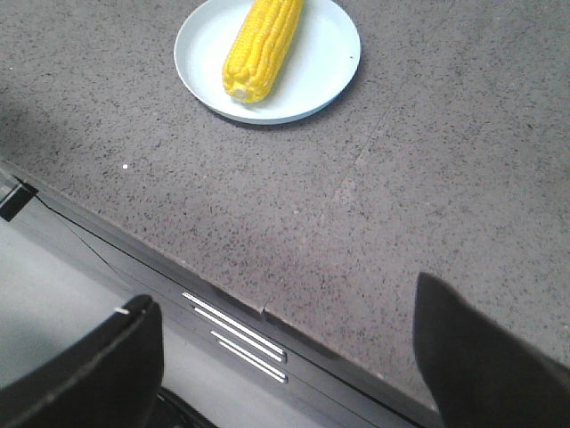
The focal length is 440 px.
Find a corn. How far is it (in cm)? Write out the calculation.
Pixel: (254, 61)
Edges: (238, 35), (284, 56)
Size in the image = √((284 - 238)² + (56 - 35)²) = 51 px
True size ≈ 4.7 cm
Distance from the camera = focal length · true size / size in the image = 440 · 4.7 / 51 = 40.5 cm
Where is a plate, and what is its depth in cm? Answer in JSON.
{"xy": [323, 57], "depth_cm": 45.3}
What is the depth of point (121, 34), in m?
0.476
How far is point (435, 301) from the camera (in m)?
0.103
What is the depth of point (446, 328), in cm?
9.7
